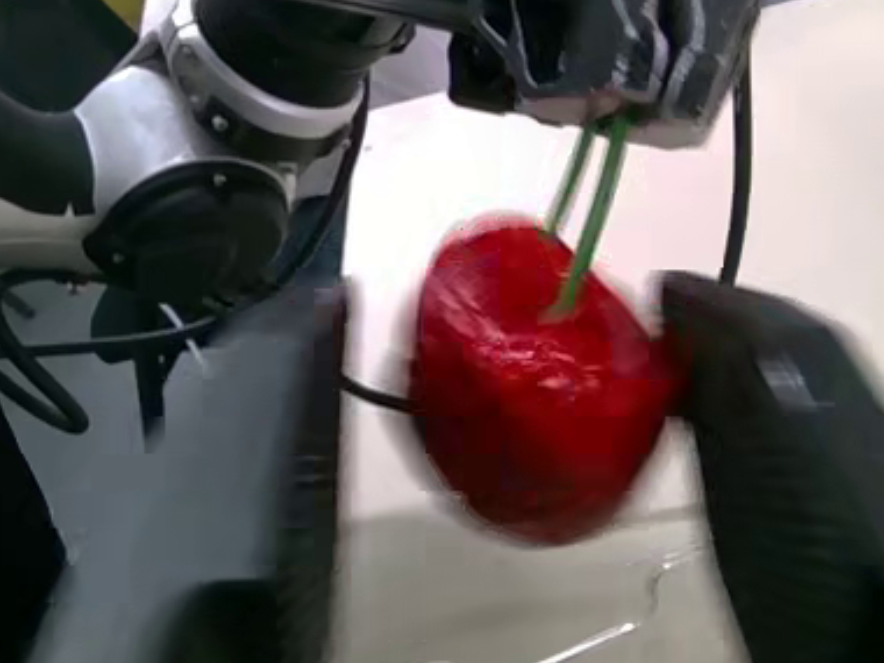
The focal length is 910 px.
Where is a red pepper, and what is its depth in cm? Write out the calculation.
Location: (536, 405)
Endpoints: (424, 289), (631, 486)
Apparent size = √((631 − 424)² + (486 − 289)²) = 286 px
Physical size ≈ 2.8 cm
Distance from the camera = focal length × physical size / apparent size = 910 × 2.8 / 286 = 8.9 cm
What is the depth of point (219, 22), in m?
0.27
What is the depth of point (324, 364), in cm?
7.7
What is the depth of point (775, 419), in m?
0.07
